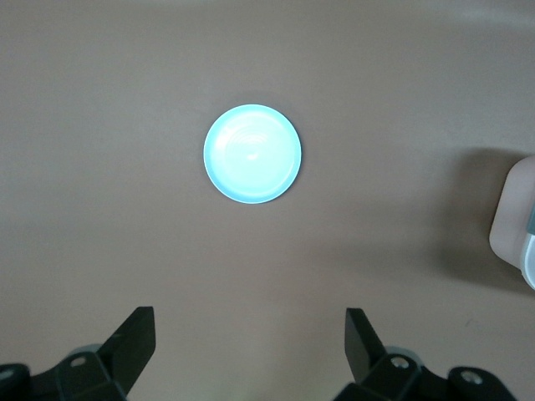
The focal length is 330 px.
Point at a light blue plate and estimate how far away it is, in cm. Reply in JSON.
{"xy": [252, 145], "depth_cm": 61.6}
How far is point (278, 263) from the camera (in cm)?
65.3
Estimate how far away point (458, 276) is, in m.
0.628
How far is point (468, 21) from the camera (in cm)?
56.9
